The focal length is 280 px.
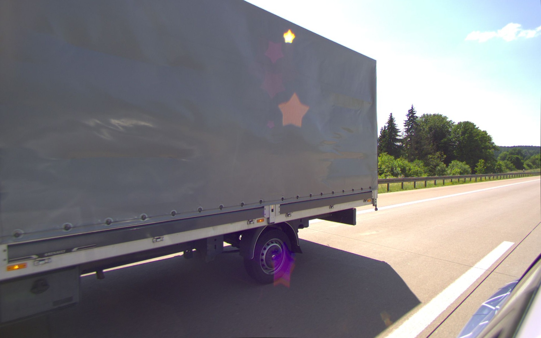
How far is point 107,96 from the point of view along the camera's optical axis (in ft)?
7.70

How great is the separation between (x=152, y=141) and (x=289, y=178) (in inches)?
65.5

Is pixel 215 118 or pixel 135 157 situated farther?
pixel 215 118

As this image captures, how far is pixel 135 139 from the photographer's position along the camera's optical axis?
2270mm

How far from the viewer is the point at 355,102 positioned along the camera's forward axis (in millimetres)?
4440

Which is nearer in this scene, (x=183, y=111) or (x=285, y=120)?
(x=183, y=111)

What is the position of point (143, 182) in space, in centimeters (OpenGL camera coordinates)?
(-102, -13, -230)

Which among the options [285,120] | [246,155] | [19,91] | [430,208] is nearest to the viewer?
[19,91]

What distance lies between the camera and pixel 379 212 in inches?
351

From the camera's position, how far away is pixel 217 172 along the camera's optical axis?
2.78 m

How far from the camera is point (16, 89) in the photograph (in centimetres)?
206

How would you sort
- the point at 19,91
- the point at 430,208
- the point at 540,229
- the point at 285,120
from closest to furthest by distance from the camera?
the point at 19,91 < the point at 285,120 < the point at 540,229 < the point at 430,208

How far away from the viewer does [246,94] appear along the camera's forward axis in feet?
9.69

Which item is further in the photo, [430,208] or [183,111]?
[430,208]

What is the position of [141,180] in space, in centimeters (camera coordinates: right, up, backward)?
(-102, -11, -228)

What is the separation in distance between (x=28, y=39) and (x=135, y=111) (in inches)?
31.7

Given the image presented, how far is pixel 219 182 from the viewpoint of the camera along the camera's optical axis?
110 inches

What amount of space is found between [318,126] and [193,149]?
1.76 metres

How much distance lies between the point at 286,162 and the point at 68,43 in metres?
2.28

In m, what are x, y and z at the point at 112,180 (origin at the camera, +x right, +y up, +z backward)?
(-1.28, -0.12, -2.30)

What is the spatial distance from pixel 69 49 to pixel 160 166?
107 cm

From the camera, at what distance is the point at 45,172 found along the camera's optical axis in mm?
2050

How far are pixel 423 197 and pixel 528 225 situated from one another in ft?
20.3
